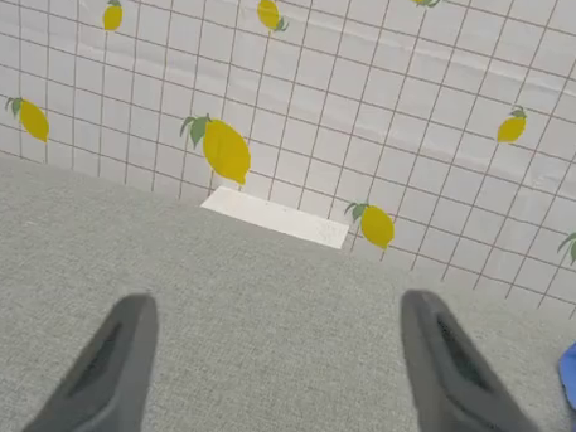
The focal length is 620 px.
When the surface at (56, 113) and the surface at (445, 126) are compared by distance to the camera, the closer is the surface at (445, 126).
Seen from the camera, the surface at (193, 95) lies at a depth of 97 centimeters.
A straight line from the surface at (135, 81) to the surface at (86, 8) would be 13 centimeters long.
